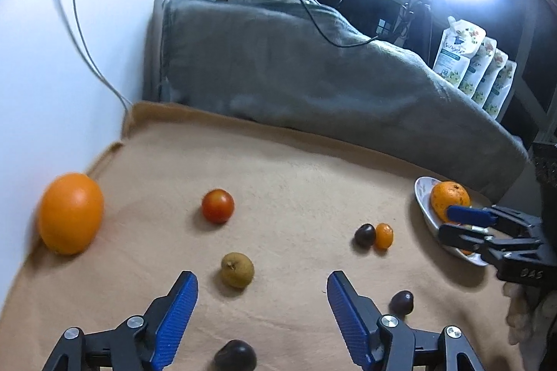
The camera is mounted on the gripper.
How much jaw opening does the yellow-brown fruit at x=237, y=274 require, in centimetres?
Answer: 2.5 cm.
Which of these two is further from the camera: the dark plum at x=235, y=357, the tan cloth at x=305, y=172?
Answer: The tan cloth.
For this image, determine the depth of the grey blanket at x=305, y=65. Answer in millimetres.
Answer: 270 mm.
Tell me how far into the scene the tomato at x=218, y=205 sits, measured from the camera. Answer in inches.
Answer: 8.2 in.
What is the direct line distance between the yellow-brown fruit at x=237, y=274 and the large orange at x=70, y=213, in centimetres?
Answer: 14.4 cm.
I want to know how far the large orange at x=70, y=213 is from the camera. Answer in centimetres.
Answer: 14.3 cm.
